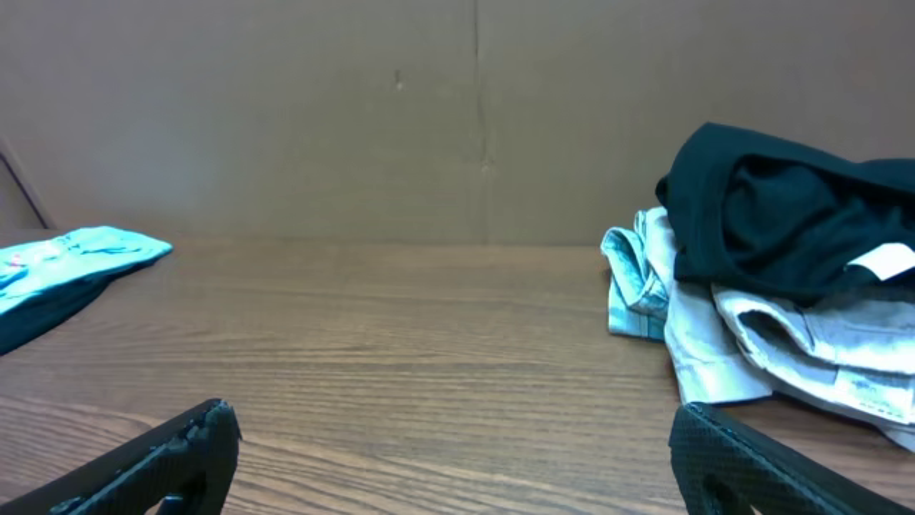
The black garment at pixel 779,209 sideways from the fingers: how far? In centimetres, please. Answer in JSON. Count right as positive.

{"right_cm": 23.2}

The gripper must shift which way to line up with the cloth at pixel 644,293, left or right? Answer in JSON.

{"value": "right"}

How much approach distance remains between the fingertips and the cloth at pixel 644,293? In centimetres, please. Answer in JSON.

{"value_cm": 27.9}

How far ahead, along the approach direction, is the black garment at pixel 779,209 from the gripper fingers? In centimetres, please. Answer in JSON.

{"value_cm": 24.3}

